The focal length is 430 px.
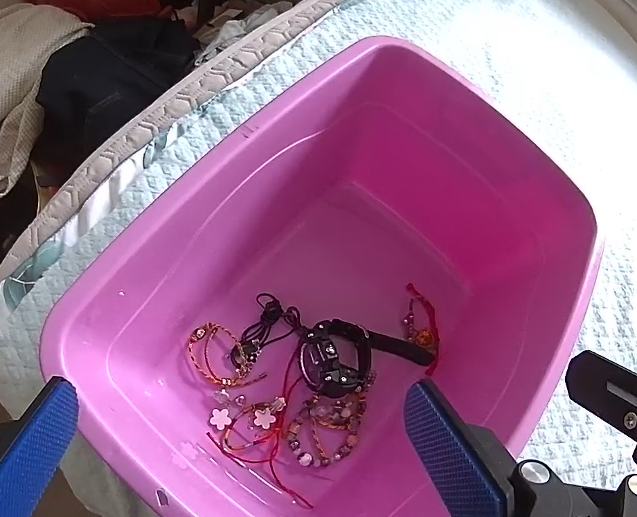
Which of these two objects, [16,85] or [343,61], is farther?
[16,85]

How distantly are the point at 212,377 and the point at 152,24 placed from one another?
717mm

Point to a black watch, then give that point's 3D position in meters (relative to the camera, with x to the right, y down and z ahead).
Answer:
[334, 363], at (0.015, 0.085, 0.340)

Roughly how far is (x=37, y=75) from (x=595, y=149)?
3.240 ft

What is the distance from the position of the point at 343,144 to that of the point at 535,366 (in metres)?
0.260

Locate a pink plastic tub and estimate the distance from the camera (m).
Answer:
[505, 125], 0.308 m

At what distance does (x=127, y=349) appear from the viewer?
27.8cm

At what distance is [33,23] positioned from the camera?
595mm

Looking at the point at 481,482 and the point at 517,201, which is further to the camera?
the point at 517,201

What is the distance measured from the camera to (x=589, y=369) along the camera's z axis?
0.405ft

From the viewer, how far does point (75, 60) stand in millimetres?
572

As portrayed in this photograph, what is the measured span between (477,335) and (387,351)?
89 mm

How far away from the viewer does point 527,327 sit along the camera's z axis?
0.299m

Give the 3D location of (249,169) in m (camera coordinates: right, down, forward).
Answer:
(-0.045, -0.059, 0.278)

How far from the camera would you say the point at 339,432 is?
0.373 m

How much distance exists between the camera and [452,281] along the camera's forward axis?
1.475 ft

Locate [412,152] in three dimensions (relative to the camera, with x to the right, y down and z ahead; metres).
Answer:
(0.091, -0.099, 0.390)

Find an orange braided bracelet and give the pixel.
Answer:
(214, 347)

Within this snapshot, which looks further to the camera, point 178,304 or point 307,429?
point 307,429

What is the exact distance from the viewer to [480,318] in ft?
1.316
